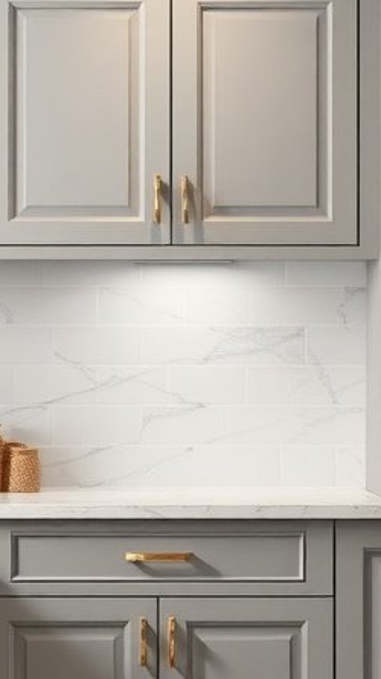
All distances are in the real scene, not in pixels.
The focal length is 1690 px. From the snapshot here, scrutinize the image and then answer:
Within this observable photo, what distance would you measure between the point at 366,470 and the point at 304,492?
24 cm

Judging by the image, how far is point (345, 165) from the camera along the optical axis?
14.3 feet

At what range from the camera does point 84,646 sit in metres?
4.13

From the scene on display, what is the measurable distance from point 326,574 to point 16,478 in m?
0.90

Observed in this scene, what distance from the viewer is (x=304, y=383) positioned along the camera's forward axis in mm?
4762

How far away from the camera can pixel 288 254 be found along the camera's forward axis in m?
4.39

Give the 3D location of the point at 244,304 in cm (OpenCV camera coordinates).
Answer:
(15, -10, 476)

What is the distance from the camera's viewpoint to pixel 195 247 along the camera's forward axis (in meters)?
4.38

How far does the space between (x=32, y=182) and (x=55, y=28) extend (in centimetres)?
40

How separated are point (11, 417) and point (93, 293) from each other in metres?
0.42

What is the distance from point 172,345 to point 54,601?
3.05 ft

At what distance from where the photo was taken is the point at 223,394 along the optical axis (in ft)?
15.6

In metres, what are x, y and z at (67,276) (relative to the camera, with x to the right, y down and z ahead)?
(-0.34, -0.18, 4.74)

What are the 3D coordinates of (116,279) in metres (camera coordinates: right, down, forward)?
(-0.21, -0.17, 4.74)

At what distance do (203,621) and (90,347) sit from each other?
96 cm

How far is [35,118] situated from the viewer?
4368 millimetres

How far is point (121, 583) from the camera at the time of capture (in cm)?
414

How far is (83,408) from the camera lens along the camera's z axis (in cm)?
475
